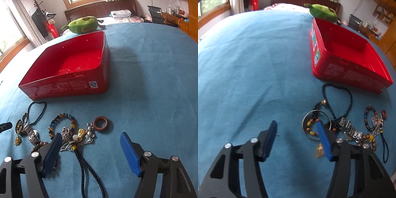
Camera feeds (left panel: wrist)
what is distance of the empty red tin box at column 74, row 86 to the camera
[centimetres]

The empty red tin box at column 74, row 86 sits about 21.2 centimetres away.

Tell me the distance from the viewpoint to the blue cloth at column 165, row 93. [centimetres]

Roughly 19.0 centimetres.

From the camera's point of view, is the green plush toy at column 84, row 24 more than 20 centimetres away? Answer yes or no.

Yes

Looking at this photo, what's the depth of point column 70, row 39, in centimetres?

Maybe 33.0 centimetres.

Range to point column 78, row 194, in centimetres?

Maybe 11.3 centimetres.

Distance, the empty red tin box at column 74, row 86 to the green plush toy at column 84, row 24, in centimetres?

Straight line: 49.0 centimetres.

